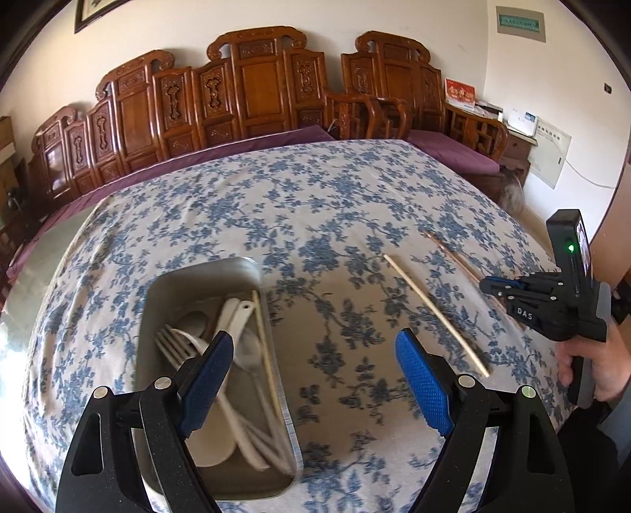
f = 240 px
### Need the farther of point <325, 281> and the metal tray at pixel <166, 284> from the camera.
Point <325, 281>.

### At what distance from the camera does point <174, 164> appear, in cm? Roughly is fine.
93 cm.

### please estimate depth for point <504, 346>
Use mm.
204 mm.

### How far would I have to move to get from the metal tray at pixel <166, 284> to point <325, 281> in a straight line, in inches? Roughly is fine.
7 in.

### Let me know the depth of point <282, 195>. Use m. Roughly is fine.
0.42 m.

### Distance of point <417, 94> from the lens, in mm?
1127 mm.

